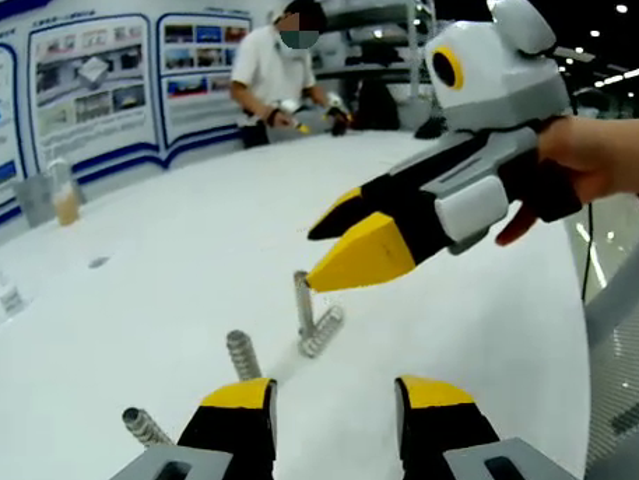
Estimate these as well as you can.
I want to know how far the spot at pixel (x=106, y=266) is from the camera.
366 millimeters
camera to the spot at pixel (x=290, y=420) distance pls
165 millimeters
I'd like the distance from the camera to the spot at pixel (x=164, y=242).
426 millimeters
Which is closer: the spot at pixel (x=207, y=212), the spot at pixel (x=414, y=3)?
the spot at pixel (x=207, y=212)
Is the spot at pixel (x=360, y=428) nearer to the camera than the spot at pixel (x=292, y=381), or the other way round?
the spot at pixel (x=360, y=428)
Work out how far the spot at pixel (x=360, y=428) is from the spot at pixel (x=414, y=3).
2542 millimeters
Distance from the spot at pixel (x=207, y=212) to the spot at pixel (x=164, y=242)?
130 millimeters
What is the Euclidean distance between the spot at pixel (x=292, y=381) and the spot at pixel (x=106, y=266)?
355 millimeters
